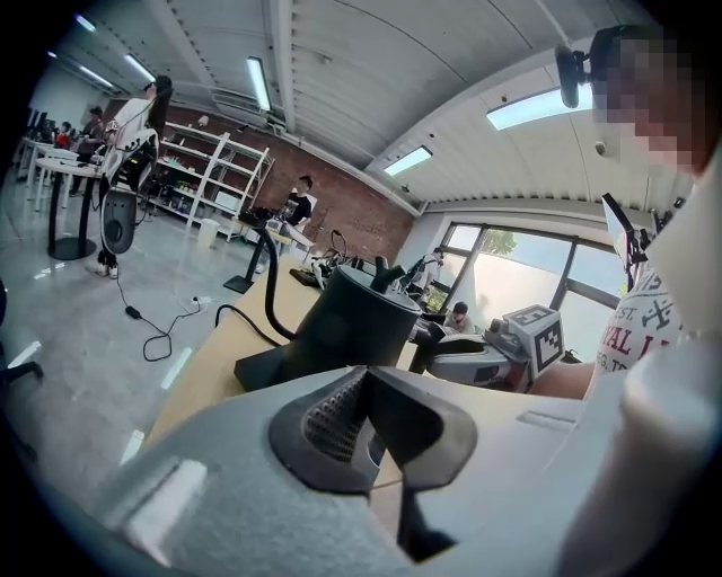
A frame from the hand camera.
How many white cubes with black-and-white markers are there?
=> Just one
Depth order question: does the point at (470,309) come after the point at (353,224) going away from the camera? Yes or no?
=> no
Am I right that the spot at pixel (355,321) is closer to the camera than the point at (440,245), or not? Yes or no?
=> yes
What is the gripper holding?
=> Nothing, it looks empty
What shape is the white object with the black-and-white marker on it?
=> It is shaped like a cube.
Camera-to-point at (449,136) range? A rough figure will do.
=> around 1.7 meters
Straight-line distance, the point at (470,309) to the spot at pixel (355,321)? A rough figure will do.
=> around 3.2 meters
